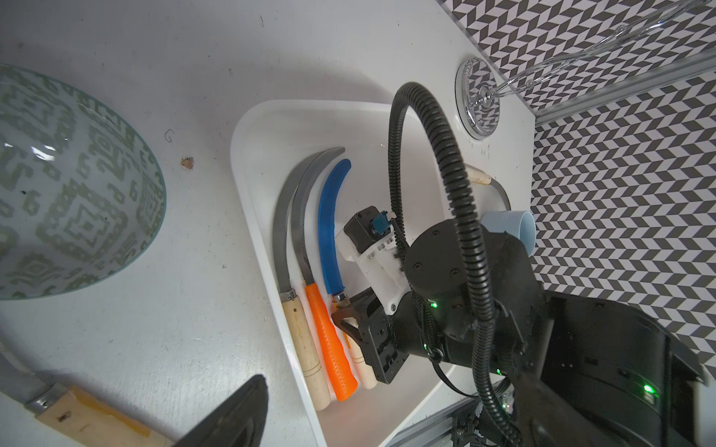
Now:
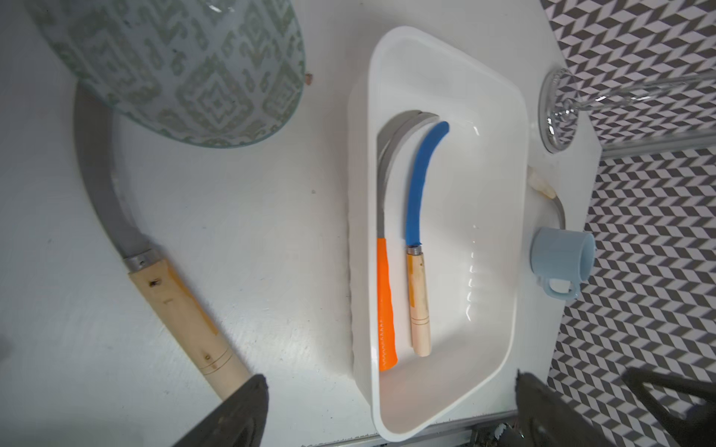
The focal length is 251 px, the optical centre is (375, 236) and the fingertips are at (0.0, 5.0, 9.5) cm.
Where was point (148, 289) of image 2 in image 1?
[60, 424]
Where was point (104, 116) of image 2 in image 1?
out of view
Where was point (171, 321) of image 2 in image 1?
[93, 443]
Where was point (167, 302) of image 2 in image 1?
[83, 429]
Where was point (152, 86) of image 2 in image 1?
[6, 238]
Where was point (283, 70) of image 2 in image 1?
[146, 180]
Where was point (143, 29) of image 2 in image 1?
out of view
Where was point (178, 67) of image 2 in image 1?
[32, 206]
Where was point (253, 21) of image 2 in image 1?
[100, 140]
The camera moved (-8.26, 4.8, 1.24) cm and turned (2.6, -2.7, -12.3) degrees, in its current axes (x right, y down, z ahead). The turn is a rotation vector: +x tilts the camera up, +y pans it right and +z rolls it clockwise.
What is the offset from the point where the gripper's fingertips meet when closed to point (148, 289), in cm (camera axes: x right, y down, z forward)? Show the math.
Match in image 1: (60, 424)
Lens distortion: small
With the camera's turn undone = (60, 424) rotated by (-2.6, 2.7, 12.3) degrees = (49, 361)
Parallax in x = 49 - 148 = -99 px
Pixels from centre = 49 - 375 = -326 px
Depth = (focal length · move right - pixels from centre · move ahead) / parallax = (251 · (-8.26) - (-326) · 1.24) / (-99) = (-2073.26 - (-404.24)) / (-99) = -1669.02 / (-99) = 16.9 cm
Right of the camera ≈ -15.4 cm
Down from the camera ≈ 3.4 cm
From the fingertips = (right, down, depth) - fingertips = (-15.4, 3.4, 16.9) - (0.0, 5.0, 9.5) = (-15.4, -1.6, 7.4) cm
If I closed now, would that point be between the fingertips? no
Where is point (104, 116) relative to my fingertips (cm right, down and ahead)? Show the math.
Match in image 1: out of view, so can't triangulate
Depth ≈ 16.0 cm
Right of the camera ≈ -17.4 cm
Down from the camera ≈ -7.2 cm
From the fingertips = (right, down, depth) - fingertips = (-17.4, -7.2, 16.0) - (0.0, 5.0, 9.5) = (-17.4, -12.2, 6.5) cm
If I closed now, would that point be between the fingertips? no
